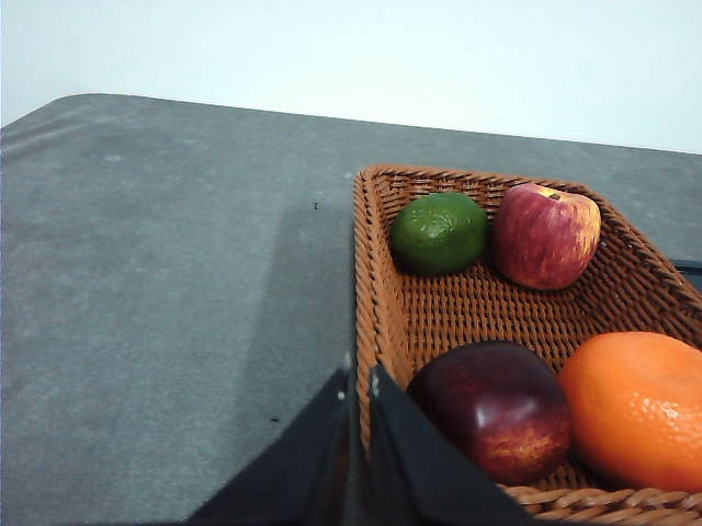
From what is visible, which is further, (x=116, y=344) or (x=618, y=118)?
(x=618, y=118)

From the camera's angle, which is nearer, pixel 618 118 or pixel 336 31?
pixel 336 31

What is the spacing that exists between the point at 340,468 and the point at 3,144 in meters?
0.577

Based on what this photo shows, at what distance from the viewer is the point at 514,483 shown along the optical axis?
195mm

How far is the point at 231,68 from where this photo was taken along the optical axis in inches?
26.64

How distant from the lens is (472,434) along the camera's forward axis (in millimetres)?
191

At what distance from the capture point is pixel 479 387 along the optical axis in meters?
0.198

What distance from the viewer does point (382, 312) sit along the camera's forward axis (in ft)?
0.772

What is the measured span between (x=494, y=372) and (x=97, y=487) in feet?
0.584

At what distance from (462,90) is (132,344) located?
1.863 ft

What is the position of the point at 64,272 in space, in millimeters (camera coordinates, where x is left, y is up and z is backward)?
(207, -7, -344)

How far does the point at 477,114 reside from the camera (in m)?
0.720

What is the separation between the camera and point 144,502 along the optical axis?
215 mm

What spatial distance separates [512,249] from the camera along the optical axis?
34.4cm

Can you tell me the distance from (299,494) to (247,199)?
0.418 m

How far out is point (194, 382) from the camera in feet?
0.900

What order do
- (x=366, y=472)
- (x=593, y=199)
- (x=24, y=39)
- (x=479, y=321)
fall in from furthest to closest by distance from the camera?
(x=24, y=39) → (x=593, y=199) → (x=479, y=321) → (x=366, y=472)

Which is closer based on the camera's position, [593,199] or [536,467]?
[536,467]

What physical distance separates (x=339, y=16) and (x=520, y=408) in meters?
0.591

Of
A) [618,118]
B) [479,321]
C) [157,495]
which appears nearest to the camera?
[157,495]

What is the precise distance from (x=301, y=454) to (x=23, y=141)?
1.904 feet

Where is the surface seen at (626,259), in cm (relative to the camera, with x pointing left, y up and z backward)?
(-17.5, 0.2, -33.5)

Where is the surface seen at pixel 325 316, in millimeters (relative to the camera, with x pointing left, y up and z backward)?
(27, -36, -335)
